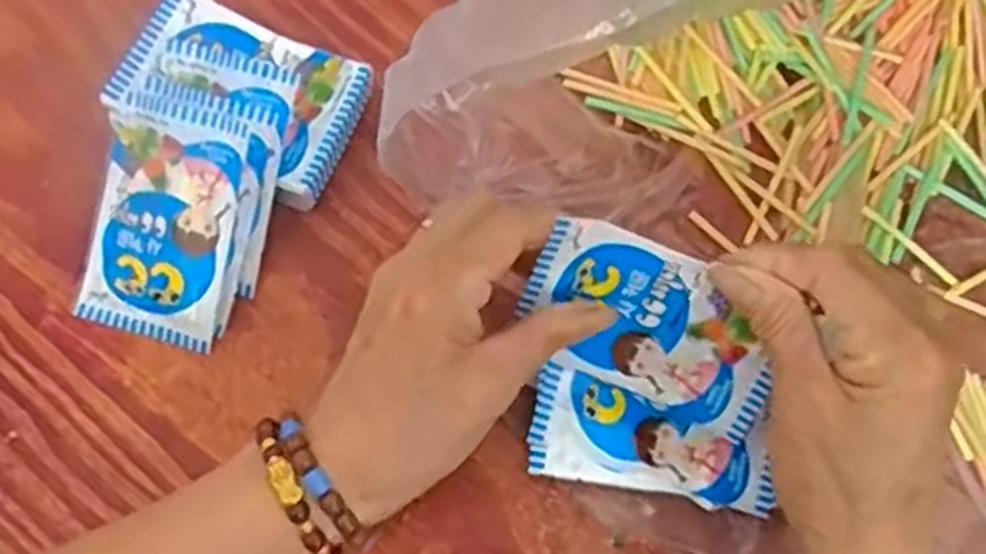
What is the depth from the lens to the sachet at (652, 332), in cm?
36.9
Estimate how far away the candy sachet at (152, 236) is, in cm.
41.7
